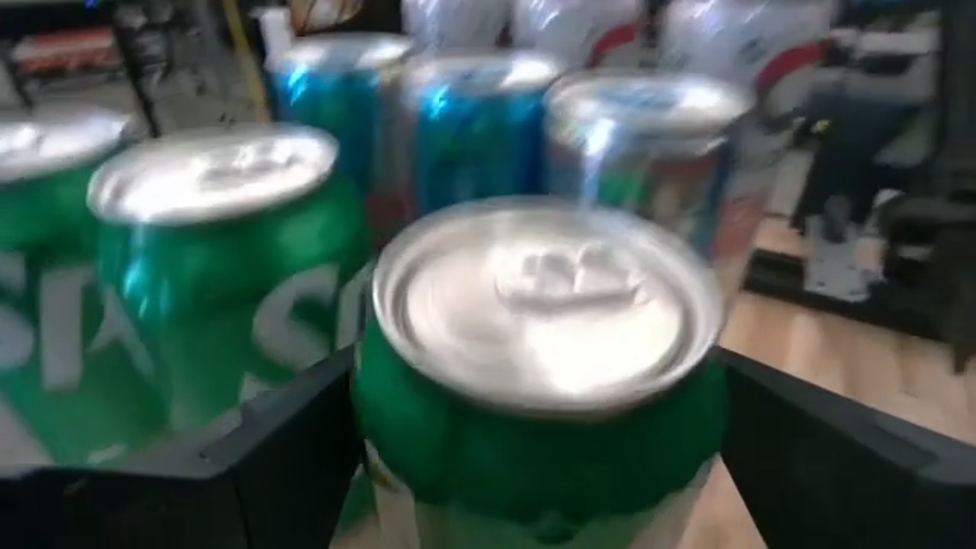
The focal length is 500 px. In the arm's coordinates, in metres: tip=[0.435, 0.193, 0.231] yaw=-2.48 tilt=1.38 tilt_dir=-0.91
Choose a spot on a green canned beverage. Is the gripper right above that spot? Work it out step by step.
Green canned beverage: at (542, 383)
Spot straight below the gripper: (538, 365)
Gap right in the image ~ -0.003 m
Gap up in the image ~ -0.037 m
Image right, in the arm's axes = (cos(yaw), sin(yaw)) = (cos(-2.48), sin(-2.48)) = (-0.789, -0.614)
Image up, in the arm's axes = (-sin(yaw), cos(yaw)) = (0.614, -0.789)
Move = gap right * image right + gap up * image up = -0.003 * (-0.789, -0.614) + (-0.037) * (0.614, -0.789) = (-0.020, 0.031) m
Target = tip + move = (0.435, 0.193) + (-0.020, 0.031) = (0.415, 0.224) m
Distance to move = sqrt((-0.020)**2 + 0.031**2) = 0.037 m
Lined up (within 0.02 m)? 0.037 >= 0.02, so no
